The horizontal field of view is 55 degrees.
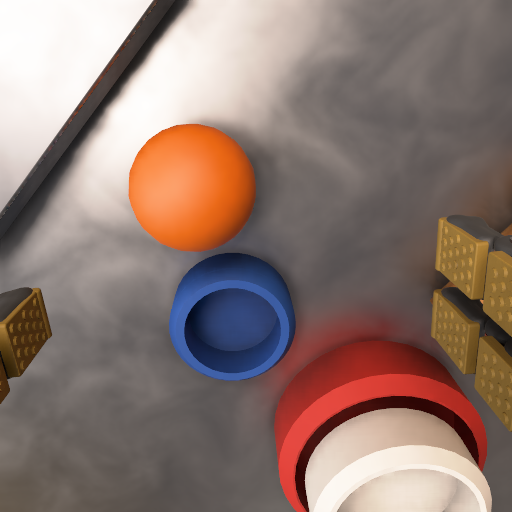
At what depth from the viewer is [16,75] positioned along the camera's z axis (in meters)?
0.241

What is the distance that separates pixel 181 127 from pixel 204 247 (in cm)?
6.3

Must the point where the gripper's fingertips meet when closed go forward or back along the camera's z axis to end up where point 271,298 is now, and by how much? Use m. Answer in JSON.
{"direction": "forward", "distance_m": 0.128}

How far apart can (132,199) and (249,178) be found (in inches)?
2.43

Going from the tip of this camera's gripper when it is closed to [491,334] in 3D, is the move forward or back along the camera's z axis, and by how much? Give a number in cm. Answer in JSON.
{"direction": "back", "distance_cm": 2.7}

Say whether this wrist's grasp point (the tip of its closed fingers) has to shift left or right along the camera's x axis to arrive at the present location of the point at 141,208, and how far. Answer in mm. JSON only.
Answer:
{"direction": "left", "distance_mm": 53}

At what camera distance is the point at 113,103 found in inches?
11.23

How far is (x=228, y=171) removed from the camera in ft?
0.798

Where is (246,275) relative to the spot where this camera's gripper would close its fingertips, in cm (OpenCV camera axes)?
(-0.1, -0.1, 12.5)

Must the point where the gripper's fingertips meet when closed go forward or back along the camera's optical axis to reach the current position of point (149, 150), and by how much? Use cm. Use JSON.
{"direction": "forward", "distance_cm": 7.7}

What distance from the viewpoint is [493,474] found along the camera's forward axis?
398 millimetres

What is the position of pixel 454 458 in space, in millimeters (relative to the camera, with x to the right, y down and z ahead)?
(114, 116, 280)

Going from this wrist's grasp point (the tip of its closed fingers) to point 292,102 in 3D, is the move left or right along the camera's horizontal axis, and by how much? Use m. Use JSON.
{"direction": "right", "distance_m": 0.026}

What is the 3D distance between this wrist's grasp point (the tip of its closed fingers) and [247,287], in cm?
12.5

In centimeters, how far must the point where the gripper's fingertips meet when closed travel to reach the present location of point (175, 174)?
9.2

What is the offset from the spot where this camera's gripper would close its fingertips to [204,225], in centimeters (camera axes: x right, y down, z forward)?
(-2.1, -2.8, 7.6)

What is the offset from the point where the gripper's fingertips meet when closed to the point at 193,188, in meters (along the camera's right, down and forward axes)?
(-0.025, -0.046, 0.068)

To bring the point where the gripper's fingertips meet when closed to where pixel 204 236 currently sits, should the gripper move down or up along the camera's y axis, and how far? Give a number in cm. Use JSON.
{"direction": "up", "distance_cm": 2.3}

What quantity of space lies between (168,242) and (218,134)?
0.203ft

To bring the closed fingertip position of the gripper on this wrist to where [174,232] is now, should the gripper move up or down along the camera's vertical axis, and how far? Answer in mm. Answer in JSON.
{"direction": "up", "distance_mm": 25}
